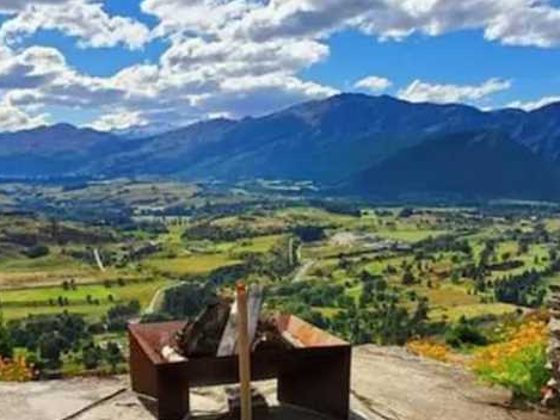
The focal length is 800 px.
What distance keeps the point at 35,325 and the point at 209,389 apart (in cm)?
5530

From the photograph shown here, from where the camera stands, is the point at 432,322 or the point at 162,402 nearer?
the point at 162,402

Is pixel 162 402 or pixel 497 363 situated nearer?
pixel 162 402

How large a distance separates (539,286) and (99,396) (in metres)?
69.1

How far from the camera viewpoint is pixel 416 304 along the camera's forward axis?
60750mm

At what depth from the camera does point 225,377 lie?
581cm

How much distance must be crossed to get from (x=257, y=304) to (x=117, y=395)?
195cm

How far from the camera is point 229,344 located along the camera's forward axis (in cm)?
594

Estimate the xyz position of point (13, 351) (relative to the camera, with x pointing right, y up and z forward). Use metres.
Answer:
(-3.76, -2.01, 11.33)

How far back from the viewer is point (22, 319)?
6360 centimetres

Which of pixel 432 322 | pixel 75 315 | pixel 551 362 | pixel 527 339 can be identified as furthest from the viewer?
pixel 75 315

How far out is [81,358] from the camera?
1791cm

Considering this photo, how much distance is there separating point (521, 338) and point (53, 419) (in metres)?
4.81

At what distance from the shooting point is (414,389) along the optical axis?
7260mm

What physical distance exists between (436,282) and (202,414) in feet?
243

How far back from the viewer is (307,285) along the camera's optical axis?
7314 centimetres

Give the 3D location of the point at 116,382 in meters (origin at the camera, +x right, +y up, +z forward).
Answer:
(-1.64, -1.74, 7.99)

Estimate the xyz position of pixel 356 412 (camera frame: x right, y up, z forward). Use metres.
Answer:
(0.63, -1.67, 6.46)

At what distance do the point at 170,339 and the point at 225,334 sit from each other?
835mm

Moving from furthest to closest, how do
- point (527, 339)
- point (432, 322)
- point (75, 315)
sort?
point (75, 315) > point (432, 322) > point (527, 339)

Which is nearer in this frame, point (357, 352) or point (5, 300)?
point (357, 352)

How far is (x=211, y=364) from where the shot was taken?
5728 mm

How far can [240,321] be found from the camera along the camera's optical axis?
4912 millimetres
